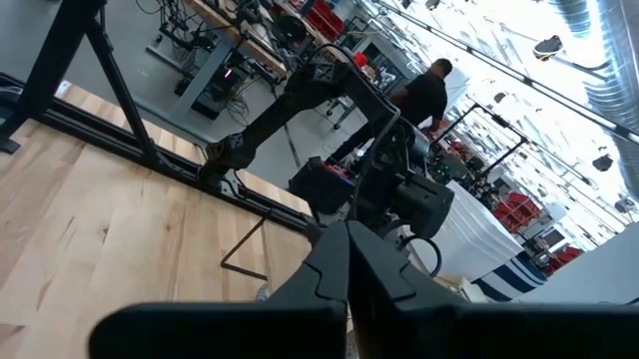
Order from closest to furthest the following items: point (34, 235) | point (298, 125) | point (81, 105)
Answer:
point (34, 235), point (81, 105), point (298, 125)

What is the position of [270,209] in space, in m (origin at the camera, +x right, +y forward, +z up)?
(-0.136, 0.915, -0.094)

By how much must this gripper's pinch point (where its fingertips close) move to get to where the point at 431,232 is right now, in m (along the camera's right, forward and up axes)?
(0.151, 0.349, -0.061)

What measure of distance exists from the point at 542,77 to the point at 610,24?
1.208 m

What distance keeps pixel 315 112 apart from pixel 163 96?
9.521 ft

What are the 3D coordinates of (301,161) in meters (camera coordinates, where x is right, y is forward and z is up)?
(-0.177, 3.374, 0.162)

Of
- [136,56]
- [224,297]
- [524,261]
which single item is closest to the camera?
[224,297]

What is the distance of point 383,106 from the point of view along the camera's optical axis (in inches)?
20.39

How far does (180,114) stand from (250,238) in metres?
1.733

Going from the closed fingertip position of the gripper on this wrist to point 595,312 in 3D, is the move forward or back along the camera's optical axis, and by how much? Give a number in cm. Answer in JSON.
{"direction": "back", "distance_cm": 7.5}

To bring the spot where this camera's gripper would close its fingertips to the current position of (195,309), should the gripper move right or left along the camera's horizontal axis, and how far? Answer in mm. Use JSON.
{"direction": "left", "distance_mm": 24}

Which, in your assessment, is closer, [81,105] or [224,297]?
[224,297]

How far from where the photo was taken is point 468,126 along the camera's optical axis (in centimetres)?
397.8

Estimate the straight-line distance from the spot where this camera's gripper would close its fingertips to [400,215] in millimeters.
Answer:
376

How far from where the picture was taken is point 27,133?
57.0cm

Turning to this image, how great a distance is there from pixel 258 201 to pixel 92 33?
0.525m

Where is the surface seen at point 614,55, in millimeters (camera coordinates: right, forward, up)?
(2678, 2899, 1094)

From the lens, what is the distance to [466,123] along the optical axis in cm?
399.5

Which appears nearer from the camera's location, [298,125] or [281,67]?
[281,67]

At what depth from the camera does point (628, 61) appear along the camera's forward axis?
2.966 m

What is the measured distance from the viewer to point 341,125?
5.323m

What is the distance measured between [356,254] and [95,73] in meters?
2.546

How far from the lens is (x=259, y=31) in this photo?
2.269m

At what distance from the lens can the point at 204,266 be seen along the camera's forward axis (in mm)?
632

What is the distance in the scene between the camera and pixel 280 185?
2.689m

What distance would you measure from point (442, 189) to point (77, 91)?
804 mm
